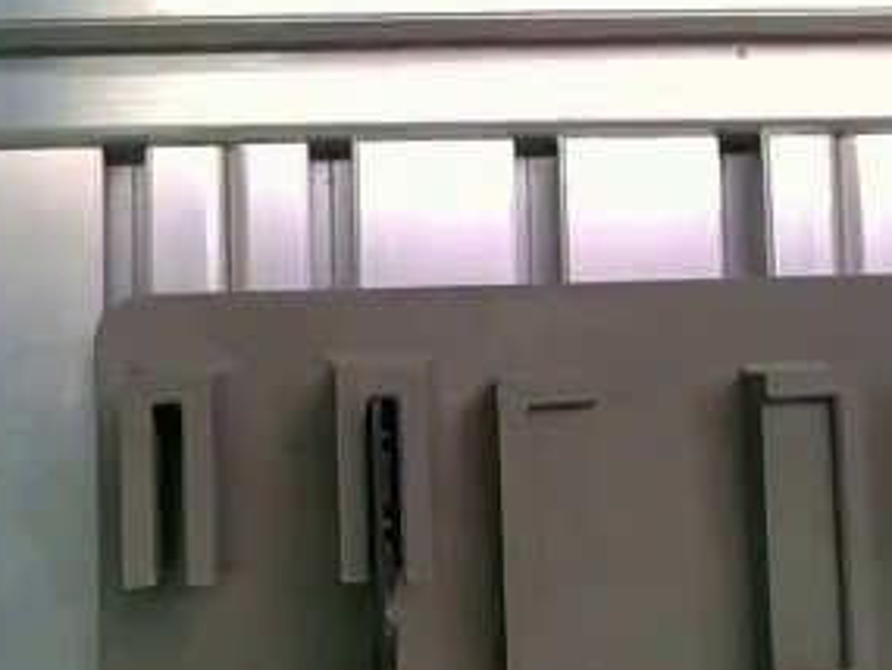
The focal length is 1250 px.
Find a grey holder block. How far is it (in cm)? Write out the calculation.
Location: (805, 439)
Opposite edges: (749, 537), (868, 532)
Size in pixels = √((868 - 749)² + (537 - 532)²) = 119 px
Real size ≈ 2.0 cm
Distance from the camera = focal length · real size / size in pixels = 1250 · 2.0 / 119 = 21.0 cm
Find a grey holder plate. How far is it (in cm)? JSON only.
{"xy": [721, 558], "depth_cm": 22.7}
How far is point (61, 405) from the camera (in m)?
0.234
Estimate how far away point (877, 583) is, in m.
0.228
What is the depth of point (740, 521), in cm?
22.8
